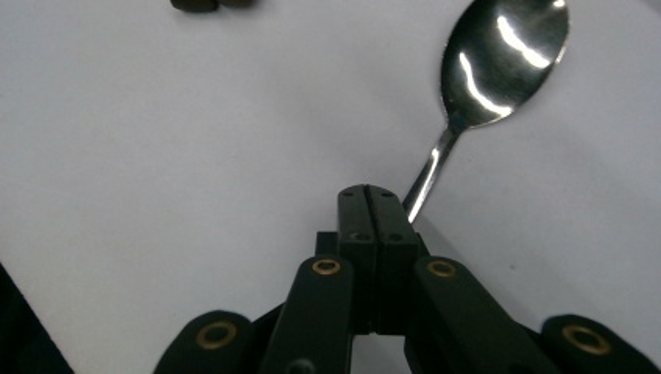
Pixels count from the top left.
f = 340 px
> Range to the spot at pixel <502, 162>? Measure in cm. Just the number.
11.4
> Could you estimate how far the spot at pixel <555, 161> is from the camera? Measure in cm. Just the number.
11.3
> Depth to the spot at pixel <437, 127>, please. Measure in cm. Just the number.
11.8
